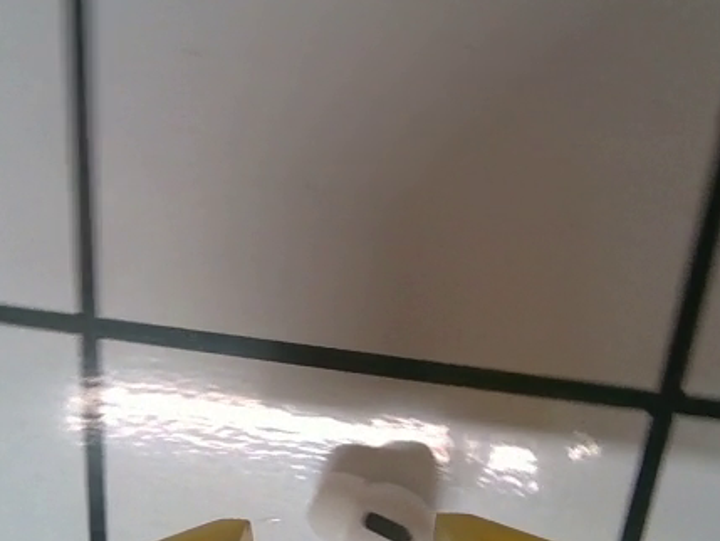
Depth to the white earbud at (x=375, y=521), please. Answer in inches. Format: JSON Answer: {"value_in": 4.3}
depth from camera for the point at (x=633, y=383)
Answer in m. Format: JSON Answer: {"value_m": 0.108}
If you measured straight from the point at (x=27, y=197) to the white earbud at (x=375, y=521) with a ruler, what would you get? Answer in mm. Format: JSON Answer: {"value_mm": 81}
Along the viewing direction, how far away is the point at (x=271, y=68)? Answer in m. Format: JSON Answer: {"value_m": 0.102}
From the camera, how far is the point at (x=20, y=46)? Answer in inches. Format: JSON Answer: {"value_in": 4.2}
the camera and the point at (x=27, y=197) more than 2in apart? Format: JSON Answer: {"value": true}
